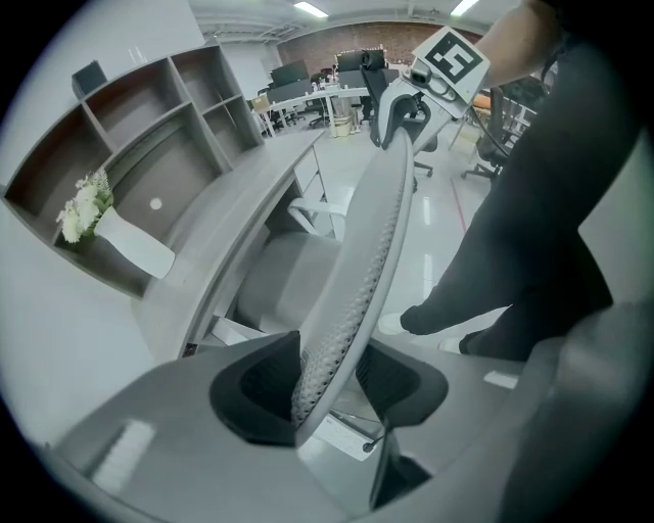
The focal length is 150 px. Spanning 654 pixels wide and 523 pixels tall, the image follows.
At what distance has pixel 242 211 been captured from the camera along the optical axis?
371 millimetres

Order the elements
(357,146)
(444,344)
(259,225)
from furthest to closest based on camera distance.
(357,146) > (444,344) > (259,225)

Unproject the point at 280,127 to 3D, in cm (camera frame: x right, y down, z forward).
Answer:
(-114.5, -327.2, 298.1)

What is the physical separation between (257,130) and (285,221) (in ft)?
1.688

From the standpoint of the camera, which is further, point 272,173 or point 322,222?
point 322,222

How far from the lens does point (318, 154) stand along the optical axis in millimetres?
1907

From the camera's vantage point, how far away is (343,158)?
172.9cm

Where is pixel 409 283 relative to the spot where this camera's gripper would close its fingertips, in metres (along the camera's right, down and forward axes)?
(0.512, 0.093, 0.795)

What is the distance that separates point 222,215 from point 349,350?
48.5 centimetres

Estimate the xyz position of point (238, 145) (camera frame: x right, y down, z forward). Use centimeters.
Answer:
(-47.5, -61.8, 64.3)

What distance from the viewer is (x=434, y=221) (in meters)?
1.077

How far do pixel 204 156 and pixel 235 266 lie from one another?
1.920ft

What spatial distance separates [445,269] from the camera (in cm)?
89.1

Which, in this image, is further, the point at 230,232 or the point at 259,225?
the point at 259,225

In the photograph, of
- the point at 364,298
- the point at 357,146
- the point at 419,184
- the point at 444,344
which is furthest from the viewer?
the point at 357,146

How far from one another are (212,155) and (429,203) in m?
1.558

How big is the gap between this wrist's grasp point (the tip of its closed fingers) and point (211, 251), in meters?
0.367

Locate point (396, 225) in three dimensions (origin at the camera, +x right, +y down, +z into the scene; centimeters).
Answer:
(4.7, -2.4, 9.7)

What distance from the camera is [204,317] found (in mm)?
305

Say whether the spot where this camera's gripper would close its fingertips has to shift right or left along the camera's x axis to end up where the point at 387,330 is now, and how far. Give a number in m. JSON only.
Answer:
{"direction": "right", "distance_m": 0.338}

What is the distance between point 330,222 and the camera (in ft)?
3.489

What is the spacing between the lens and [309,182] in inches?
26.19

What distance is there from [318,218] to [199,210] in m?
0.605

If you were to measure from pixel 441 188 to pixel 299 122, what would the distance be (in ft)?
13.188

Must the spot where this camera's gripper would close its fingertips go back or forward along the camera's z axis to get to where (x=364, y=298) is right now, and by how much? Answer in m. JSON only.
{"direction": "back", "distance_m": 0.026}

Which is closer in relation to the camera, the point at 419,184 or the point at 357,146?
the point at 419,184

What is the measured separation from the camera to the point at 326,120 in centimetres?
268.2
